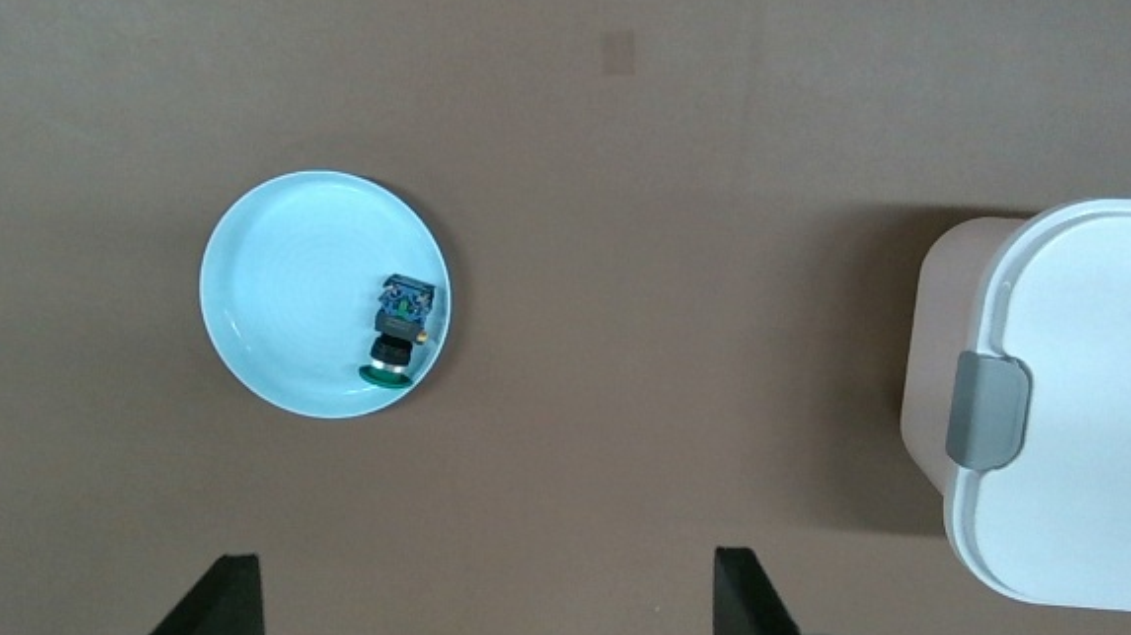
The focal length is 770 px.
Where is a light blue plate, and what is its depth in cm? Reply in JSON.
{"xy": [301, 257], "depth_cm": 56.8}
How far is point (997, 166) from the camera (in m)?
0.541
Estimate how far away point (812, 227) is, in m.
0.553
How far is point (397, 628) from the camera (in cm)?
62.0
